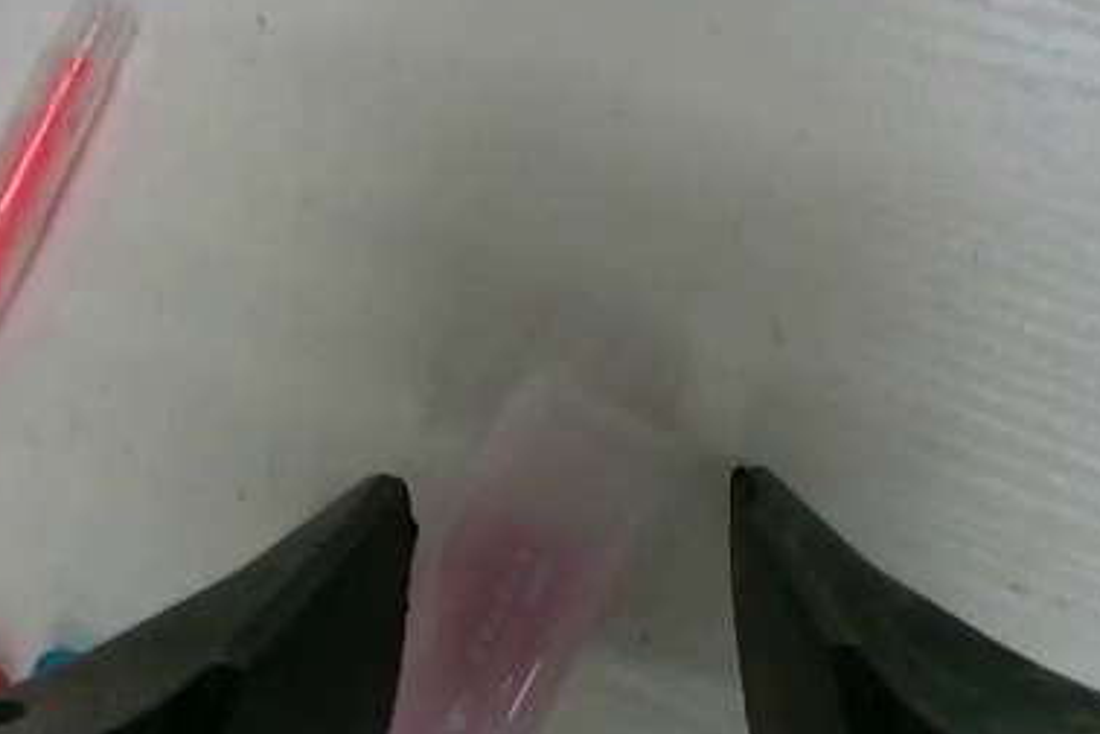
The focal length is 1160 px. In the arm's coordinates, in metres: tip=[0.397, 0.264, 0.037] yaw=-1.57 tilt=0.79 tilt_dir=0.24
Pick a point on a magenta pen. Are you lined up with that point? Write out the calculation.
Magenta pen: pixel (519, 583)
Where the gripper would land, going straight down: (583, 483)
Gap right in the picture ~ -0.009 m
Gap up in the picture ~ -0.015 m
Picture right, in the arm's axes = (cos(yaw), sin(yaw)) = (cos(-1.57), sin(-1.57)) = (0.001, -1.000)
Picture up, in the arm's axes = (-sin(yaw), cos(yaw)) = (1.000, 0.001)
Move = gap right * picture right + gap up * picture up = -0.009 * (0.001, -1.000) + (-0.015) * (1.000, 0.001) = (-0.015, 0.009) m
Target = tip + move = (0.397, 0.264) + (-0.015, 0.009) = (0.382, 0.273) m
Length of the move = sqrt((-0.015)**2 + 0.009**2) = 0.017 m
Lined up (within 0.02 m)? 0.017 < 0.02, so yes
